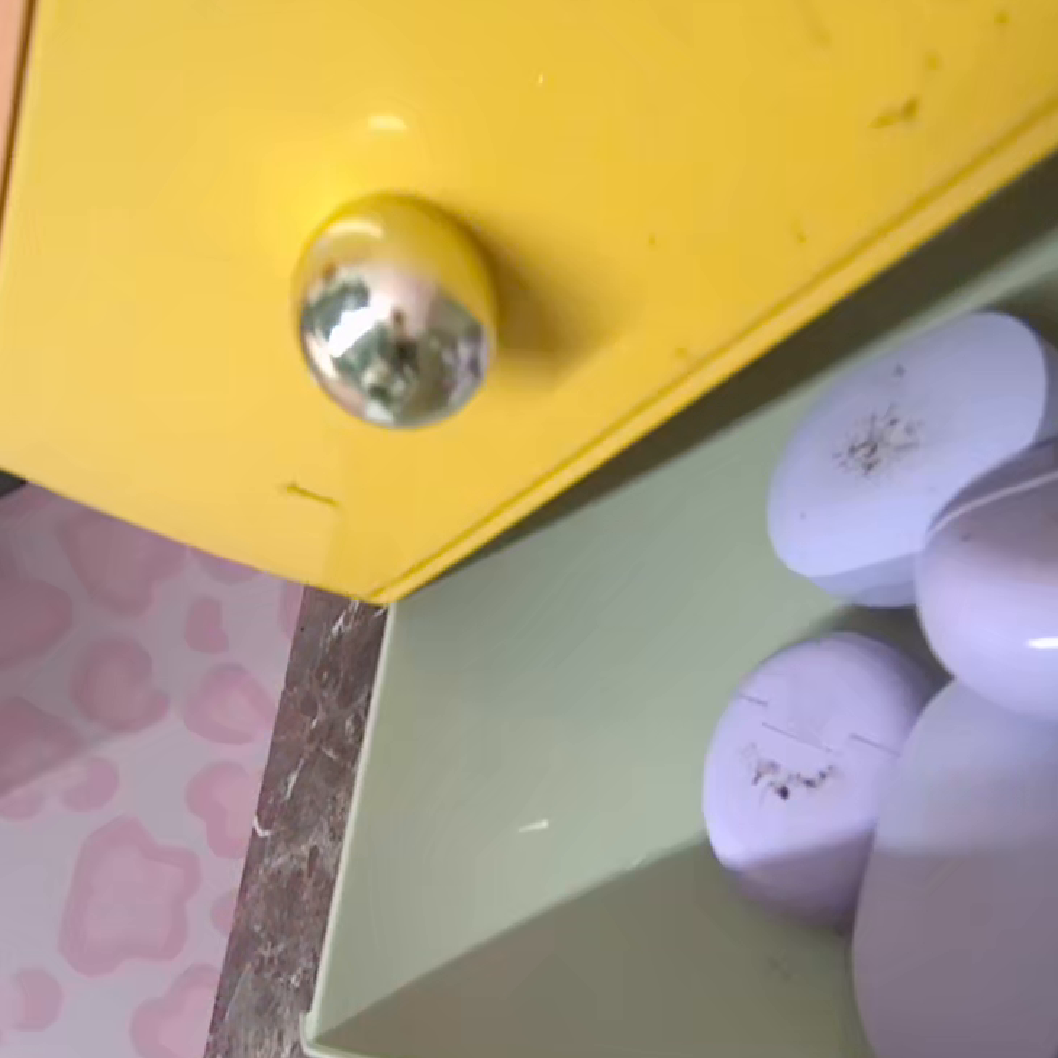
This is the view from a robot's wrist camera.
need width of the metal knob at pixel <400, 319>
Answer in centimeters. 2.0
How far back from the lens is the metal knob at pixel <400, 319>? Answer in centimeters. 9.8
